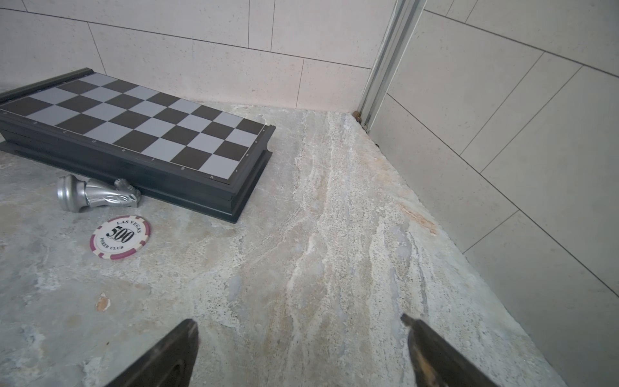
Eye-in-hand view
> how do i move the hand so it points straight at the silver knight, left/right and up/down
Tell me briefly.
Correction is 170mm to the left and 15mm up.
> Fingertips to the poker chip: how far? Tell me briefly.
172mm.
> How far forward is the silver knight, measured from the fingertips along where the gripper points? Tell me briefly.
112mm.
